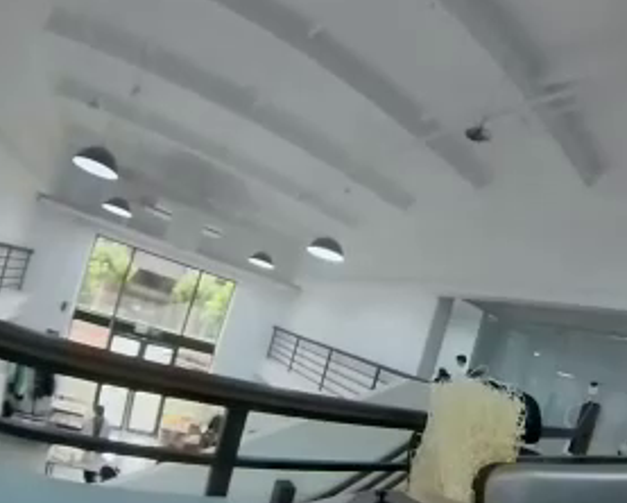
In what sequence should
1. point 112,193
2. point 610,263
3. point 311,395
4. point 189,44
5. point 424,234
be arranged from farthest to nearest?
point 112,193 → point 424,234 → point 189,44 → point 610,263 → point 311,395

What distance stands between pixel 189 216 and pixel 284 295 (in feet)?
8.28

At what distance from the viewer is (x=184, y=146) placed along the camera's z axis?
5245mm

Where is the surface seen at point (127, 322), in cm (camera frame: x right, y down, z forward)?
(-392.5, 136.0, 682.4)

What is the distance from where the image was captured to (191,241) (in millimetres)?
6979

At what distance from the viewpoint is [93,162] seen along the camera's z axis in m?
3.72

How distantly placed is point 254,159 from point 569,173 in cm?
442.6

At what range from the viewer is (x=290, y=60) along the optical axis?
3582 millimetres

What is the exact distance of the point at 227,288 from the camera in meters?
7.32

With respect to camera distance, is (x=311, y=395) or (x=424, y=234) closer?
(x=311, y=395)

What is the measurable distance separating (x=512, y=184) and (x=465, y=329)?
247.7 centimetres

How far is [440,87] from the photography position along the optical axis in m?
3.19

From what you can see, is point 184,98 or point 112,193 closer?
point 184,98

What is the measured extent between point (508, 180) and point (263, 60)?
127.45 inches

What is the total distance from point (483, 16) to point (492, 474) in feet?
10.05

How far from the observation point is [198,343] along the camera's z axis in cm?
703.1

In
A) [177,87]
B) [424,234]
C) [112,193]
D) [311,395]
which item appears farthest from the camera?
[112,193]

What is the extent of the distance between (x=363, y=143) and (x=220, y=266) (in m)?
4.11

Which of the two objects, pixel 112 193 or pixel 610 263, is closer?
pixel 610 263

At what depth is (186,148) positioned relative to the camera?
17.727 ft

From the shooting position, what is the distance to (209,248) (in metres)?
7.12

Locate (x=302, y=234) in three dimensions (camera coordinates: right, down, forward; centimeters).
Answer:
(-23.8, -35.3, 717.6)

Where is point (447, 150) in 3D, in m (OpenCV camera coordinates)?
(1.548, -1.251, 3.900)
